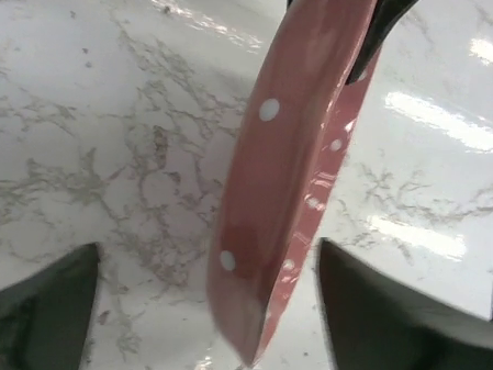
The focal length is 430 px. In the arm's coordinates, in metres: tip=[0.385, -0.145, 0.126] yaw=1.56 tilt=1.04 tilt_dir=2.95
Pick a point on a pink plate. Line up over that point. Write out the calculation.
Pink plate: at (301, 114)
Going straight down, the gripper lands at: (206, 252)
Gap right in the picture ≈ 0.015 m
Gap up in the picture ≈ 0.036 m
Picture right, in the arm's axes = (cos(yaw), sin(yaw)) = (cos(1.56), sin(1.56)) = (0.011, 1.000)
Picture up, in the arm's axes = (-sin(yaw), cos(yaw)) = (-1.000, 0.011)
Move = gap right × picture right + gap up × picture up = 0.015 × (0.011, 1.000) + 0.036 × (-1.000, 0.011) = (-0.036, 0.015) m
New position = tip + move = (0.385, -0.145) + (-0.036, 0.015) = (0.349, -0.130) m
Distance to move = √((-0.036)² + 0.015²) = 0.039 m
Lined up to begin with (within 0.02 m)? 0.039 ≥ 0.02, so no
